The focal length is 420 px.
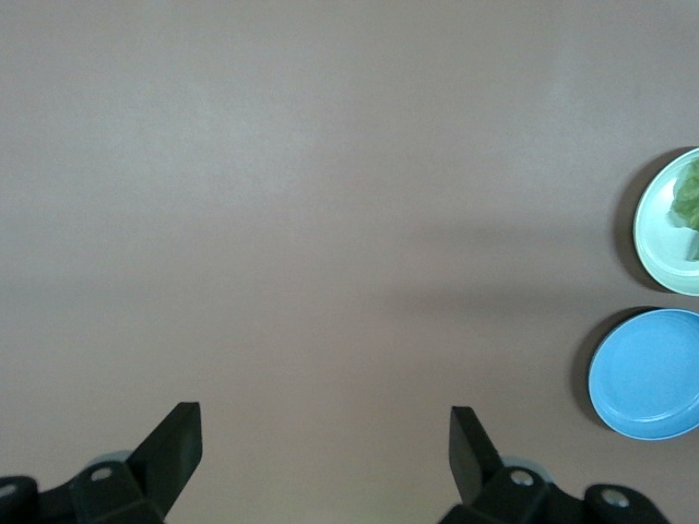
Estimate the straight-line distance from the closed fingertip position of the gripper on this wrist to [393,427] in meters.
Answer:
0.500

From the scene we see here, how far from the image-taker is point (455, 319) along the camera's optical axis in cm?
59.6

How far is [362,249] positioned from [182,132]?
0.281 meters

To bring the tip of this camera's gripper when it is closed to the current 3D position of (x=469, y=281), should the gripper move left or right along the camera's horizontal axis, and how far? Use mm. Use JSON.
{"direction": "right", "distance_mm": 171}

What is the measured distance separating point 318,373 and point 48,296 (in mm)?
397

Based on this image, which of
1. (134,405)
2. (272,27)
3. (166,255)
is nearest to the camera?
(272,27)

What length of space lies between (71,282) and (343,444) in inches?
17.90

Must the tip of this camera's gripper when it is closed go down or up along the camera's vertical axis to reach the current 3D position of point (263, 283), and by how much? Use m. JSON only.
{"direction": "up", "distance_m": 0.039}

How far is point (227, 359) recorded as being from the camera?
60.9cm

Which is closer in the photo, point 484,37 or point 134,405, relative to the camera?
point 484,37

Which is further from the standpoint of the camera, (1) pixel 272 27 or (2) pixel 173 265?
(2) pixel 173 265

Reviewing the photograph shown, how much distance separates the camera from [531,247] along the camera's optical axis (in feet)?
1.893

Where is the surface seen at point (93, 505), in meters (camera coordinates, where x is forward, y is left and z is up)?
(0.091, 0.057, -0.052)

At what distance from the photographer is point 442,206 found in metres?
0.567

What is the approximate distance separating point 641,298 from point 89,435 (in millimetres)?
831

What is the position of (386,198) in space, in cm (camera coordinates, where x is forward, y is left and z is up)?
(56.5, -4.4, 9.1)

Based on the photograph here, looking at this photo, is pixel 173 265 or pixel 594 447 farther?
pixel 594 447

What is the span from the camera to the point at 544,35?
0.528 m

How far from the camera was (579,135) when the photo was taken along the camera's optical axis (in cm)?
55.0

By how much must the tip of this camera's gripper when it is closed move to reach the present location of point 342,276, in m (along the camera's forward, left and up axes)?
(0.421, 0.004, 0.048)

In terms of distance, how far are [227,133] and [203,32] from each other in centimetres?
12.6

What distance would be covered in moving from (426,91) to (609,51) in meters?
0.236

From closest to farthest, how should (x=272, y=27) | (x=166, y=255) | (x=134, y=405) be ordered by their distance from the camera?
(x=272, y=27), (x=166, y=255), (x=134, y=405)

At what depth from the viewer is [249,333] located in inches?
23.66

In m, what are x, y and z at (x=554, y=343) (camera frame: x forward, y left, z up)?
(0.602, -0.288, -0.110)

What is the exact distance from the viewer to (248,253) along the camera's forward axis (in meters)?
0.580

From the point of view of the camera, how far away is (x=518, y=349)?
60.4cm
